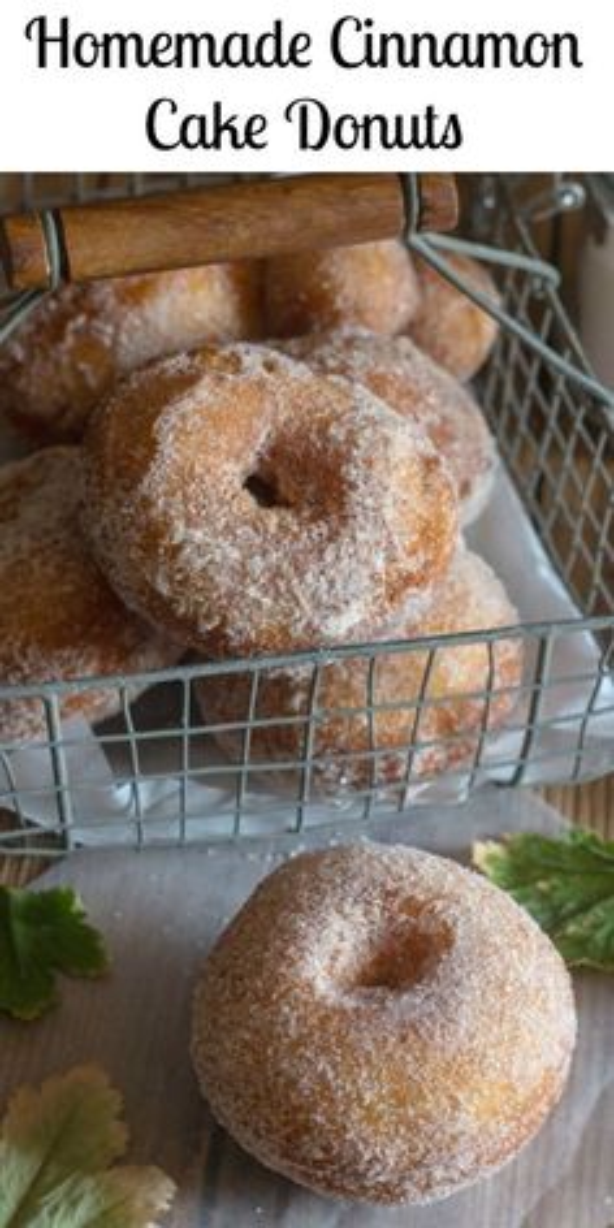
Ignore everything else; how wide is the homemade cinnamon cake donut at pixel (381, 1026)? Use cm.
Answer: 7.9 cm
The homemade cinnamon cake donut at pixel (381, 1026) — depth? Use cm.
Answer: 53.7 cm
